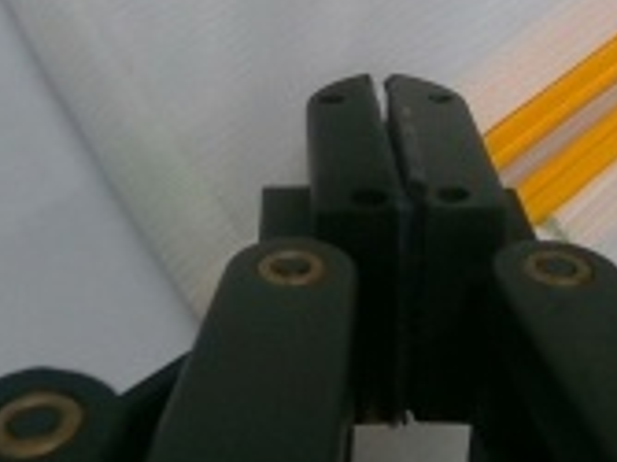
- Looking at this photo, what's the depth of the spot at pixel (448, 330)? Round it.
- Roughly 3 inches.
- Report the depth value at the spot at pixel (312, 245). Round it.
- Roughly 3 inches.
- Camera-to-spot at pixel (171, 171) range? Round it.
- Roughly 5 inches.
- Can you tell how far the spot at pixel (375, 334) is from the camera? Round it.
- Roughly 3 inches.
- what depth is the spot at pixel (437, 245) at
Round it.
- Roughly 3 inches.
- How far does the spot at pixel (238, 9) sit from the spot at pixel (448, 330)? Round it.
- Roughly 3 inches.
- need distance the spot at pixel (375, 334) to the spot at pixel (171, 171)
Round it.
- Roughly 2 inches.
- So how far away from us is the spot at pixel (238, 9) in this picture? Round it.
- Roughly 5 inches.
